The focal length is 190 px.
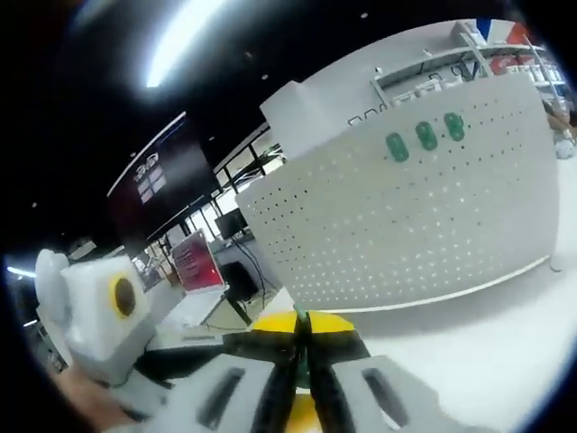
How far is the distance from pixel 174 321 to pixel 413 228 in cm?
83.2

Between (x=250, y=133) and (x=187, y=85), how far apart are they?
2.205 m

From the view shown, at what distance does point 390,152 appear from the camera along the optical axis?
0.249 metres

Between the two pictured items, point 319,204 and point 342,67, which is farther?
point 342,67

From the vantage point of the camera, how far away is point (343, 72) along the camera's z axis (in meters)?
2.065

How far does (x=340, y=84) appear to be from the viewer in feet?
7.142

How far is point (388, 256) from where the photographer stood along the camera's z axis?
320 millimetres

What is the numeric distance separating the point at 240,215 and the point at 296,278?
2.618 metres

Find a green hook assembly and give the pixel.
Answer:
(303, 372)

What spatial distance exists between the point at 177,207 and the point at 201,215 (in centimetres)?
522.6

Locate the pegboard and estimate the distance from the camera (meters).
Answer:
[424, 216], 0.261 meters

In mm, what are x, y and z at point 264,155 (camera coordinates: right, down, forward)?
(-765, -1419, 3898)

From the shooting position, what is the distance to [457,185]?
0.701 ft

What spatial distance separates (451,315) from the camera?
24.2cm

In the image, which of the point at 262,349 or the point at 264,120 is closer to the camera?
the point at 262,349

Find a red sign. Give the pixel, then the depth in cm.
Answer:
(196, 257), 68.4 cm

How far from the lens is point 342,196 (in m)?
0.318

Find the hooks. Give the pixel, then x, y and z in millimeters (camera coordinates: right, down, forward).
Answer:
(425, 135), at (182, -124, 212)

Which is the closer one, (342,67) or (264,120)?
(342,67)

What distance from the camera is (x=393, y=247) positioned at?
0.308m

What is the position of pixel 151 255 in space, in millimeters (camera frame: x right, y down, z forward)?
(-3695, 850, 3608)
